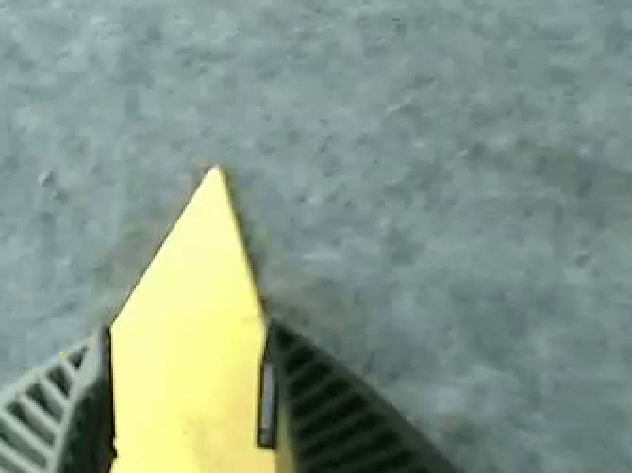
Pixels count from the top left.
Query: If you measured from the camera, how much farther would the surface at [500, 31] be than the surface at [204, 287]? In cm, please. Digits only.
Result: 3.0
